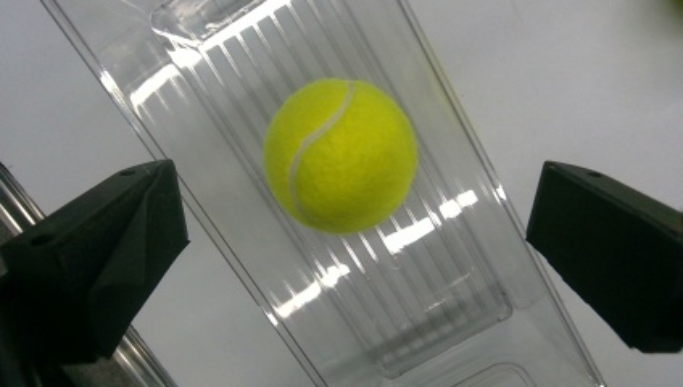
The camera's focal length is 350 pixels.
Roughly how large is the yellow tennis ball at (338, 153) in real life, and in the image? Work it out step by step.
True size ≈ 6.1 cm
Edge pixels: (286, 101), (394, 210)
Size in pixels = √((394 − 286)² + (210 − 101)²) = 153 px
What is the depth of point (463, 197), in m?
0.20
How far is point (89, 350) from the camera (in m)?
0.06
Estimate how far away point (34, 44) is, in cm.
18.1
